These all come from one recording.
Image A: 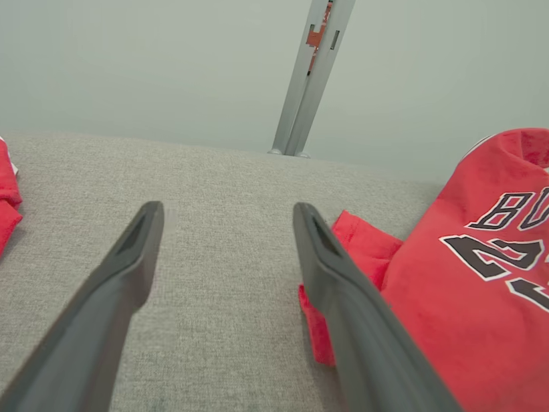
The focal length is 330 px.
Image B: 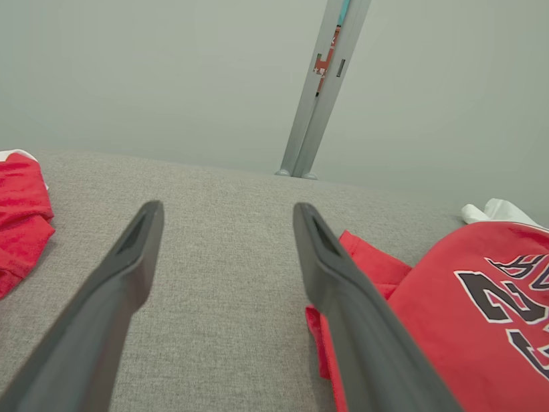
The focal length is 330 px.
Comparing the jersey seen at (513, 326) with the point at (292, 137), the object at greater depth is the point at (292, 137).
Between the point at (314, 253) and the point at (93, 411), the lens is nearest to the point at (93, 411).
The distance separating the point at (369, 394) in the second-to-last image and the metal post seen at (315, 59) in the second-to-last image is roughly 674 mm.
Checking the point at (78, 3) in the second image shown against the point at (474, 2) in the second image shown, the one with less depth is the point at (78, 3) in the second image shown.
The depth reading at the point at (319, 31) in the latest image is 627 mm.
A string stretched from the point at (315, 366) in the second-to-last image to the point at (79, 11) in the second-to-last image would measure 634 mm.
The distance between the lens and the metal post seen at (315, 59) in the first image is 651 mm.
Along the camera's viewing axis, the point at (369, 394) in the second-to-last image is 61 mm out.
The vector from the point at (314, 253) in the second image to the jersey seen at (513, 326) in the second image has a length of 248 mm.
